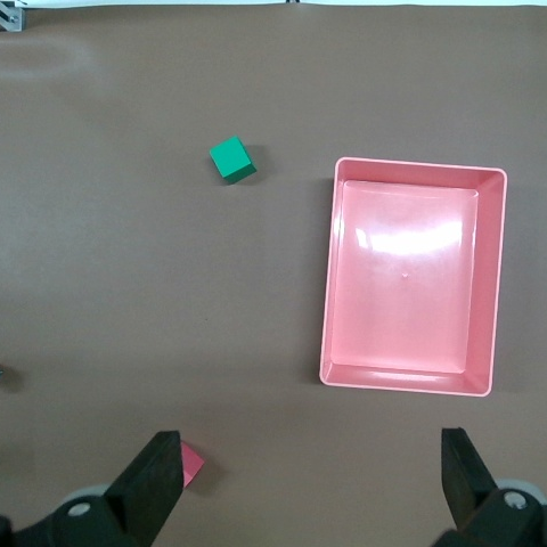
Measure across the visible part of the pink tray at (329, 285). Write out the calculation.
True size ≈ 33.0 cm
Edges: (405, 390), (422, 163)
Size in the image = sqrt((422 - 405)^2 + (390 - 163)^2) = 228 px
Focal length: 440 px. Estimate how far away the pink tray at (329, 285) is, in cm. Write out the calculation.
Distance from the camera = focal length * true size / size in the image = 440 * 33.0 / 228 = 63.7 cm
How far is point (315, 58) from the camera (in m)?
0.72
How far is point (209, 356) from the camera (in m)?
0.72
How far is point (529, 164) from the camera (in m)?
0.71
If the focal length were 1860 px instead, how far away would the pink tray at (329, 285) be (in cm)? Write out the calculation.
Distance from the camera = focal length * true size / size in the image = 1860 * 33.0 / 228 = 269.2 cm
